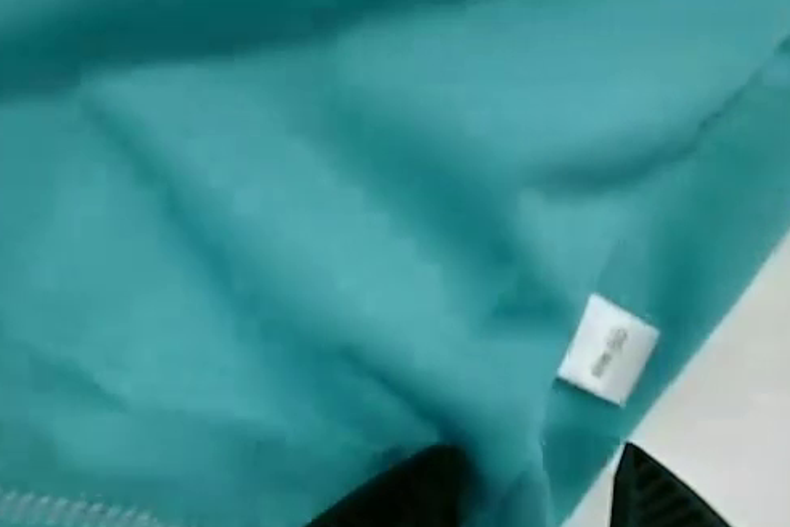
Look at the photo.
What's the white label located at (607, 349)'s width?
Approximately 1.4 centimeters.
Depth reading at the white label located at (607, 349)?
Looks like 12.9 centimeters.
